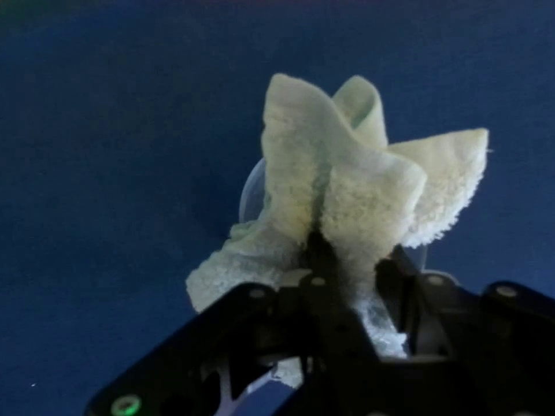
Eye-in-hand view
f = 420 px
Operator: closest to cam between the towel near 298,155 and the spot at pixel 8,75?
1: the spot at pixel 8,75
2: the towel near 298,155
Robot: 2: the towel near 298,155
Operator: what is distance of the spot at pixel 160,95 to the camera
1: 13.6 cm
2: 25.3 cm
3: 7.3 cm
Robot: 2: 25.3 cm
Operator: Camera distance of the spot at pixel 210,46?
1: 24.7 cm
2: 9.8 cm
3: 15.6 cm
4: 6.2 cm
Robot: 1: 24.7 cm
